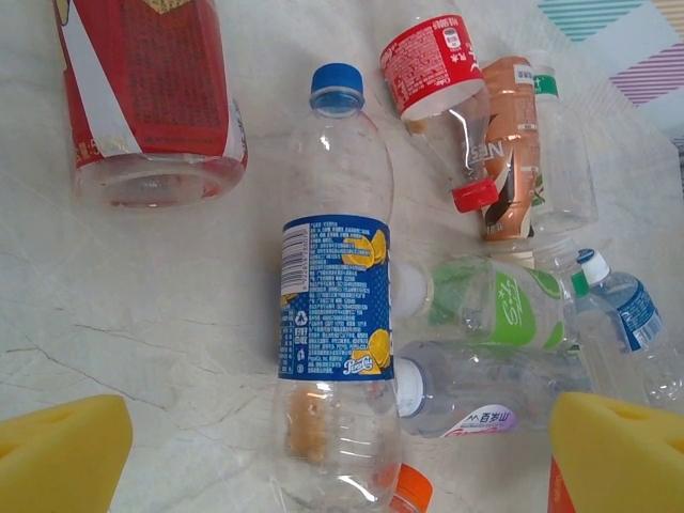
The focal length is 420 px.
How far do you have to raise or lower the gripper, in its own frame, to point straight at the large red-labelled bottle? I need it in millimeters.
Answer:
up: 62
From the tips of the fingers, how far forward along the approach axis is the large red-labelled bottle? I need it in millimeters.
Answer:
96
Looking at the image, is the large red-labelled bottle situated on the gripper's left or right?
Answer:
left
